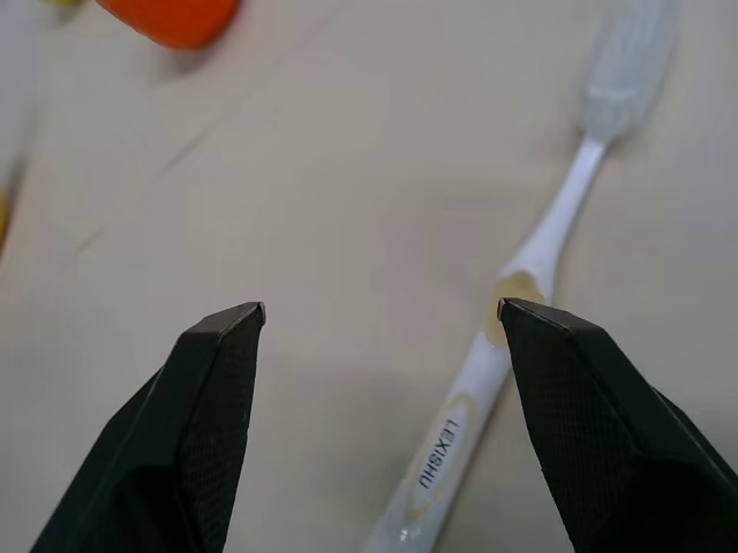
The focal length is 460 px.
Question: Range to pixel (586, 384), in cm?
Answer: 6.7

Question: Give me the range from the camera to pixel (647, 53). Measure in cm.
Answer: 13.2

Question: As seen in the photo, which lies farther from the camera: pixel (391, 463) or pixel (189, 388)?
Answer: pixel (391, 463)

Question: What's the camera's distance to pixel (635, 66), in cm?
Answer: 13.3

